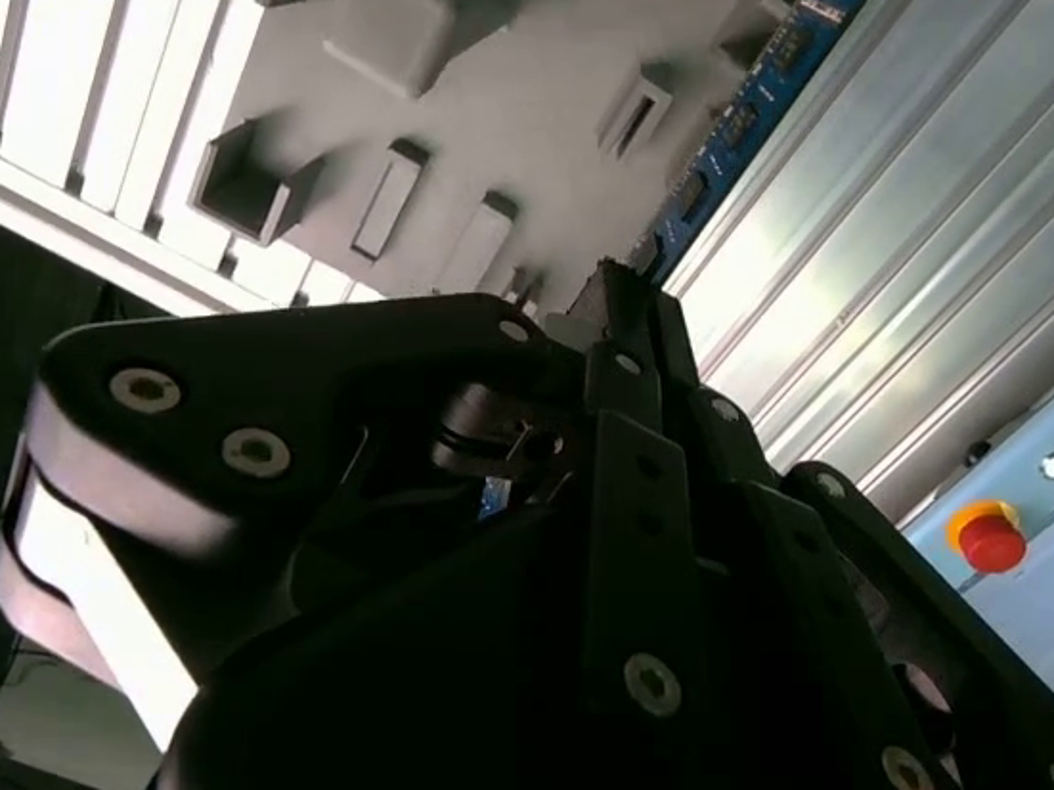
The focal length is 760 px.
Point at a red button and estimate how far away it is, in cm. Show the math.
Position in the image: (989, 538)
Edge pixels: (969, 522), (1013, 567)
Apparent size = sqrt((1013 - 969)**2 + (567 - 522)**2) = 63 px
Actual size ~ 3.0 cm
Depth = focal length * actual size / apparent size = 760 * 3.0 / 63 = 36.2 cm
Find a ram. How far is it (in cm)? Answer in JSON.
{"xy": [750, 100], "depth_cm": 15.5}
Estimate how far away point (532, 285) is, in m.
0.37
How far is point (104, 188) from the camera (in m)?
0.37
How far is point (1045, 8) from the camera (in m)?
0.30
